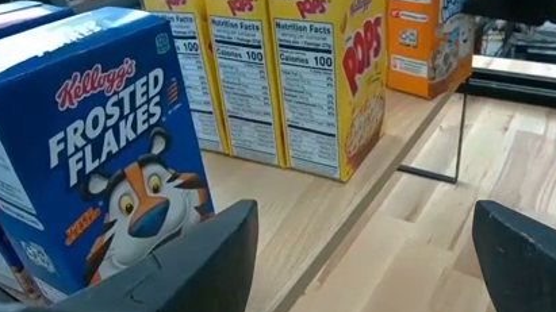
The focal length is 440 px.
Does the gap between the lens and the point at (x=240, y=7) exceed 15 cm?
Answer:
yes
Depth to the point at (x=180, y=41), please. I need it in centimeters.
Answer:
28.1 cm
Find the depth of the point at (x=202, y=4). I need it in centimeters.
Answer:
25.9 cm
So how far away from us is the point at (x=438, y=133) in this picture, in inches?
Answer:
23.3 in
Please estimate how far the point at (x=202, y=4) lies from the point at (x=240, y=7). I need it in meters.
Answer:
0.028 m
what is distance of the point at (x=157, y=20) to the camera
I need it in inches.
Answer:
6.9 in
